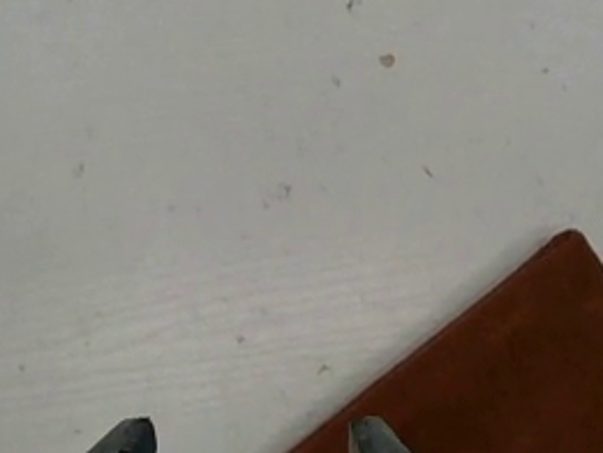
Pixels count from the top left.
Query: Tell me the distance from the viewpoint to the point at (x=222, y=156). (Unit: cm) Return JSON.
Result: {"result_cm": 33.4}
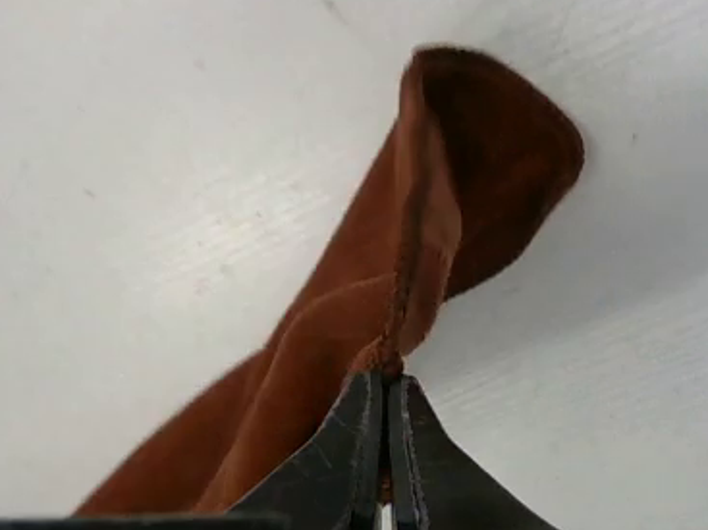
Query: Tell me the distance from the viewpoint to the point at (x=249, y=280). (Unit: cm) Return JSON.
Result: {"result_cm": 35.3}
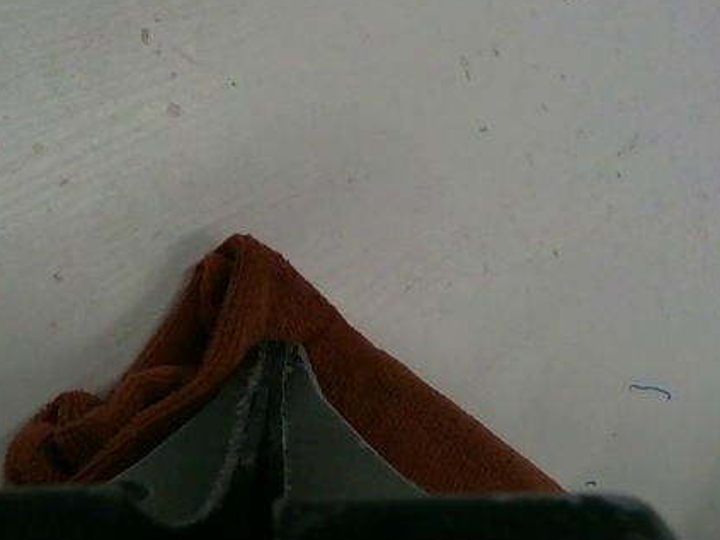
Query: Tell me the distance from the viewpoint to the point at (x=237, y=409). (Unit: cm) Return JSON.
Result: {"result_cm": 10.2}
